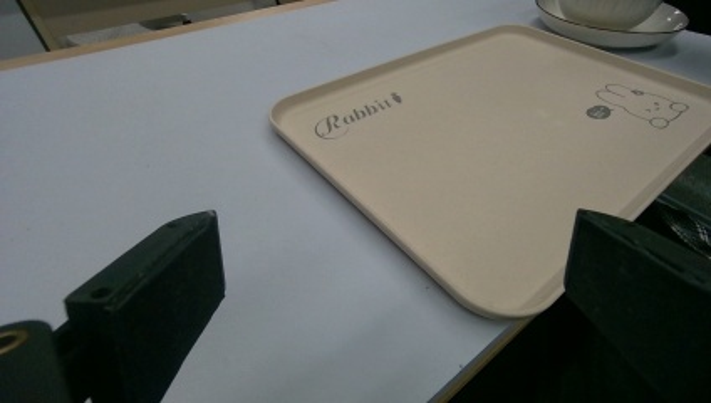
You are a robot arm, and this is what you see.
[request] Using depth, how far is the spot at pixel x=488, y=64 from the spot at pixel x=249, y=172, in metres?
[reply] 0.297 metres
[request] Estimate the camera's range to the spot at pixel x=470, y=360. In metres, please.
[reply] 0.177 metres
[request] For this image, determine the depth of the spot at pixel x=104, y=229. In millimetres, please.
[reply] 235 millimetres
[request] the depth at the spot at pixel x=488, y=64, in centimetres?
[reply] 40.9 centimetres
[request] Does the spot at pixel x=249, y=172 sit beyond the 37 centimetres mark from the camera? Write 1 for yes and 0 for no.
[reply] 0
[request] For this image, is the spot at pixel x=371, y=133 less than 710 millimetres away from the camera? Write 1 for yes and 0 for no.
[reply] 1
